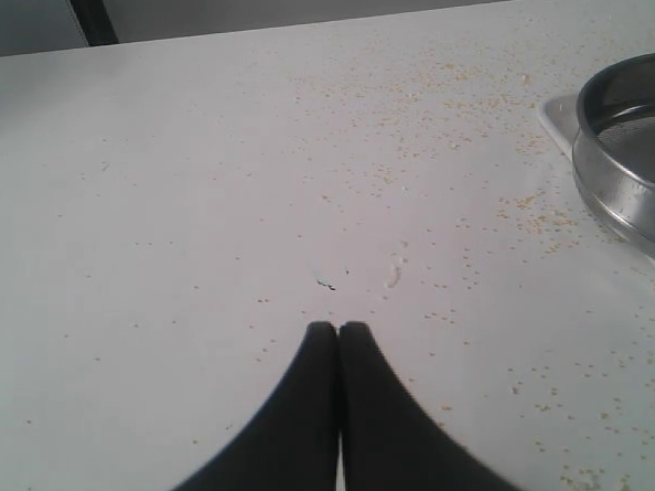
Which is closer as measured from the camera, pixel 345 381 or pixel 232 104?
pixel 345 381

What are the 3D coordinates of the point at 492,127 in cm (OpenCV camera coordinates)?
(13.9, -10.0, 45.6)

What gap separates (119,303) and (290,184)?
0.15 m

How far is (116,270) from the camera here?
376 mm

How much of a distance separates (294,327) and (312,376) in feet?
0.76

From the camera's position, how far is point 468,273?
1.104 feet

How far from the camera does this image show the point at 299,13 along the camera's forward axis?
3.891ft

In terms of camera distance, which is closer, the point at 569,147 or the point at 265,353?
the point at 265,353

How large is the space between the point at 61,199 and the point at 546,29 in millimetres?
517

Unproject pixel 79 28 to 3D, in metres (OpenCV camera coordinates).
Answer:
(-0.604, -0.531, 1.314)

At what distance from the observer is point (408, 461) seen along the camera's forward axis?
0.07 m

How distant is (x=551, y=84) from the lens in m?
0.50

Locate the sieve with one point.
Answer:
(640, 164)

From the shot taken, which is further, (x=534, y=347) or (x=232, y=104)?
(x=232, y=104)

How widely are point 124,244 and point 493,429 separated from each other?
27.7cm

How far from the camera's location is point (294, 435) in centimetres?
7.6

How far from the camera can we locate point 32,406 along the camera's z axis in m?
0.30

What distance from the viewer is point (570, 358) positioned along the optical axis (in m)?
0.28
